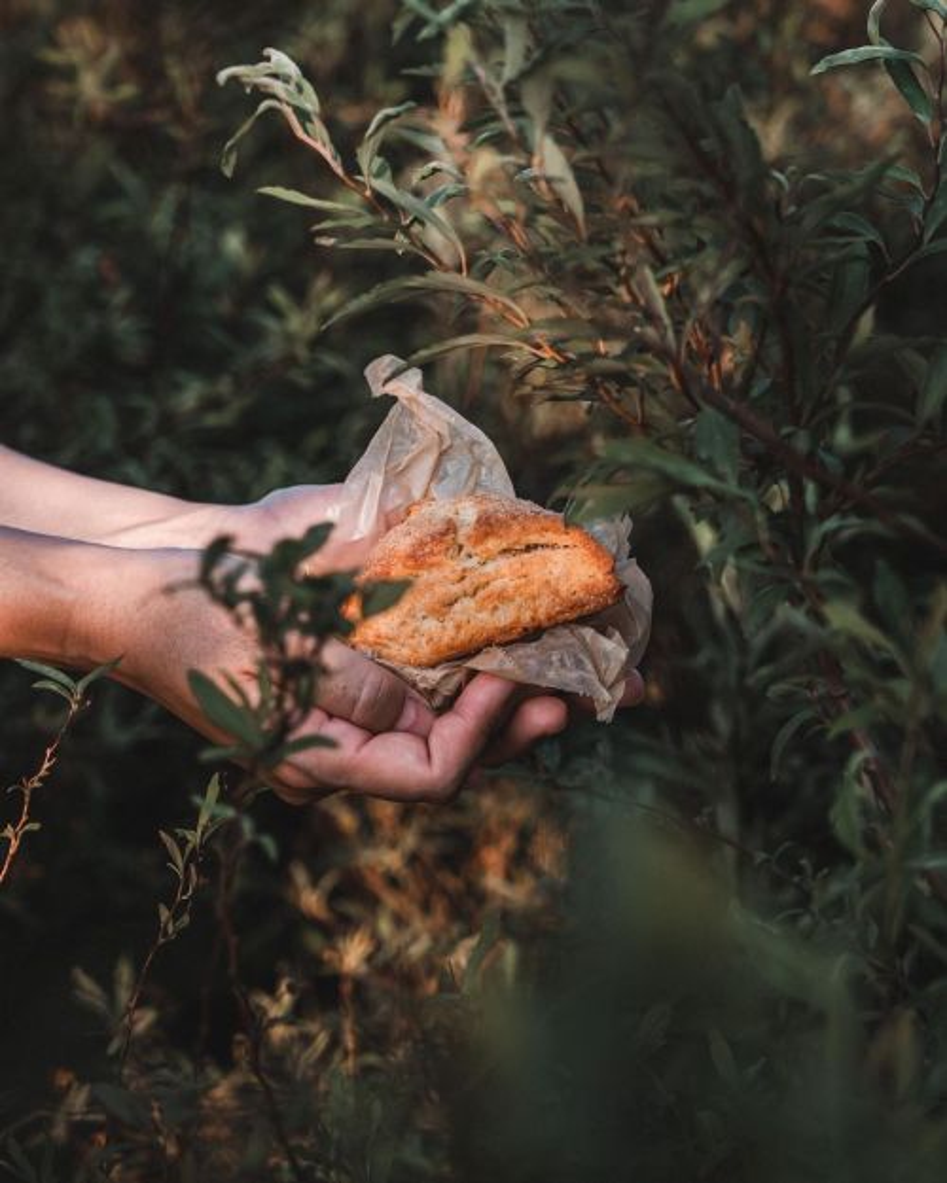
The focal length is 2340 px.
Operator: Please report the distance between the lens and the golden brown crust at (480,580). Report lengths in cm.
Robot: 107.9 cm
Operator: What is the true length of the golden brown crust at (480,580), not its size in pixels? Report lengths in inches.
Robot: 4.8 in
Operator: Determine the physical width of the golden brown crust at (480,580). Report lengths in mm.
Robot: 69 mm
